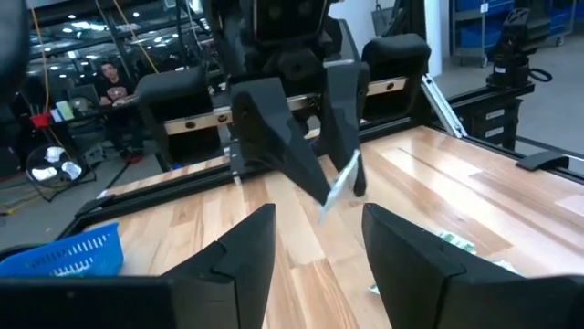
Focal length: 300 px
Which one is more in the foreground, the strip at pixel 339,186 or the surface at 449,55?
The strip at pixel 339,186
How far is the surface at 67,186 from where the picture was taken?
3.44m
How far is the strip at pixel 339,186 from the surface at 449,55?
4.73m
